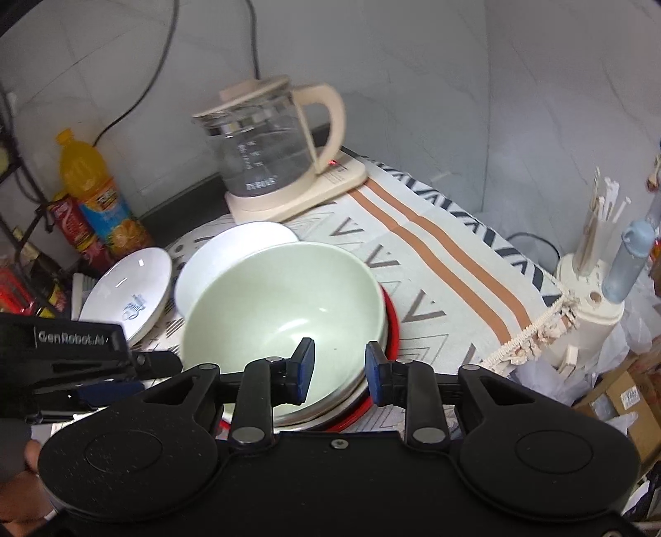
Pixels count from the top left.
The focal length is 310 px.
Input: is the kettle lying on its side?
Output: no, it's upright
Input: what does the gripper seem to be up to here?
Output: it looks like it's handling or stacking the dishes on the table.
Input: distance camera the point at (590, 249)
(in inches) Tell me briefly.
Output: Maybe 19.1 inches.
Input: Please compute the straight-line distance between the patterned tablecloth at (438, 256) and the point at (590, 249). (in inches) Tell me briefly.
Output: That's roughly 17.3 inches.
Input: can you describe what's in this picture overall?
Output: a black two-jawed gripper with blue tips is reaching toward a stack of bowls on a patterned cloth with brown stripes. a glass kettle with a cream handle and base sits behind them, with bottles and other items off to the sides. the walls are pale and look like marble tile.
Input: camera to the patterned tablecloth at (438, 256) distance pls
(in inches) Tell me briefly.
Output: Roughly 13.2 inches.
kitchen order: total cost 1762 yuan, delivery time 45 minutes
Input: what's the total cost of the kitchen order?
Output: the total cost is 1762 yuan.
